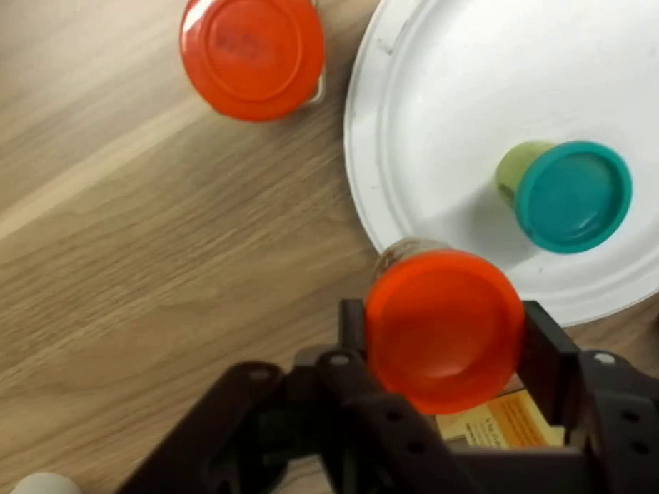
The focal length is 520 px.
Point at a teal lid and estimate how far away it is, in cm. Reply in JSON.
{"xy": [572, 200], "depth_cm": 23.4}
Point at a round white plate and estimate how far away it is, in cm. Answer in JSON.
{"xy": [655, 77], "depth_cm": 26.5}
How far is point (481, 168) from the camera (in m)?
0.280
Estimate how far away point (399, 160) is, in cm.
27.3
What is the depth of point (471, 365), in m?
0.161
